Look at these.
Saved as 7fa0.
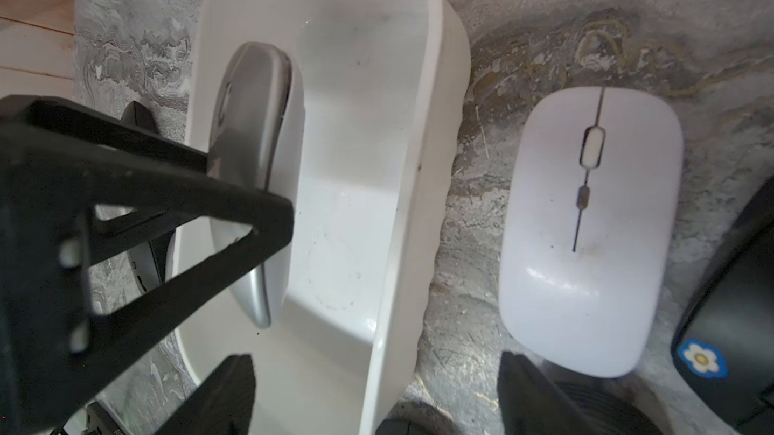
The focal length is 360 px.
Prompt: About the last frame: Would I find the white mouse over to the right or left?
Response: Right

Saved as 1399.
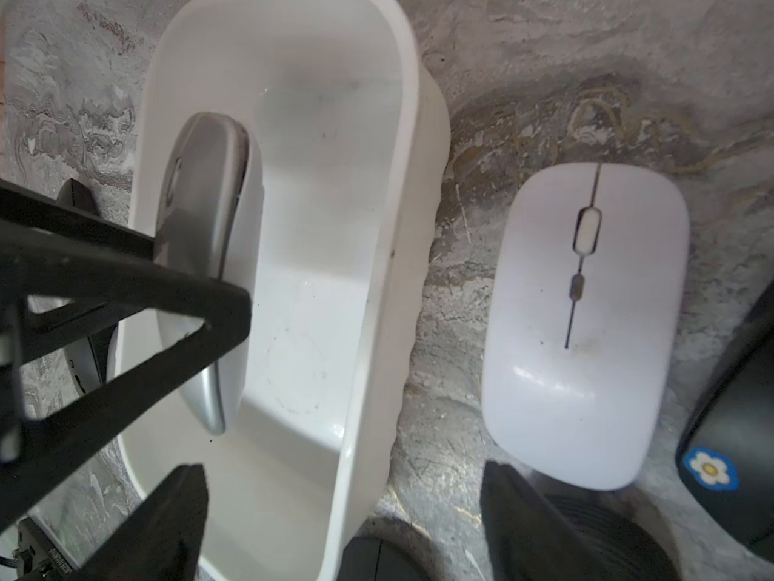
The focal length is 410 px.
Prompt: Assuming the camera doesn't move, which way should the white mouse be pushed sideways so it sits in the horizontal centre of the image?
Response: Left

